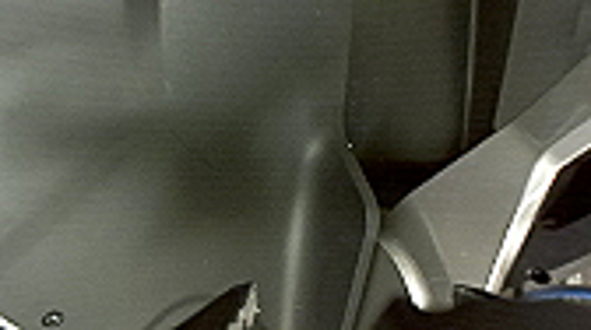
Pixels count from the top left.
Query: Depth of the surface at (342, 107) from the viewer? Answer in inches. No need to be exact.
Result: around 9in
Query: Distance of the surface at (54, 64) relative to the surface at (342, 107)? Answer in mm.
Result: around 162mm
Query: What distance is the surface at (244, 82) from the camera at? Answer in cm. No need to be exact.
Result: around 19cm
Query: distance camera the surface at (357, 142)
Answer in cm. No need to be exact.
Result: around 28cm
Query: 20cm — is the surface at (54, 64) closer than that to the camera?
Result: yes
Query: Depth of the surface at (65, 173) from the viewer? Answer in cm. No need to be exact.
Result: around 15cm
